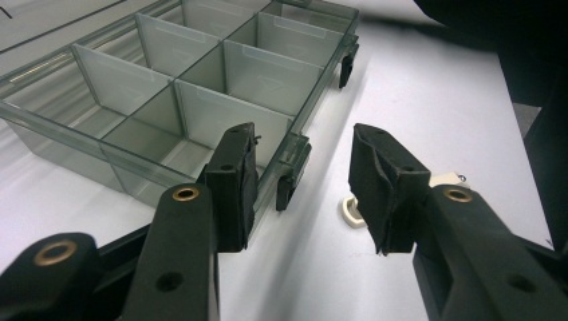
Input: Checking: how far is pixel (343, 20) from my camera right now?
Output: 23.3 centimetres, roughly.
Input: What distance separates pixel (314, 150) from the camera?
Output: 17.8 centimetres from the camera.
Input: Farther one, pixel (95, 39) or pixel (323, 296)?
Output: Pixel (95, 39) is the farther one.
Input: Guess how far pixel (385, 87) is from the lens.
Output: I'd say 23.5 centimetres.
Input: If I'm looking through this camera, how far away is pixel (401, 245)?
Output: About 7.9 centimetres from the camera.
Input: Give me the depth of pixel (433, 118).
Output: The camera is 21.2 centimetres from pixel (433, 118).
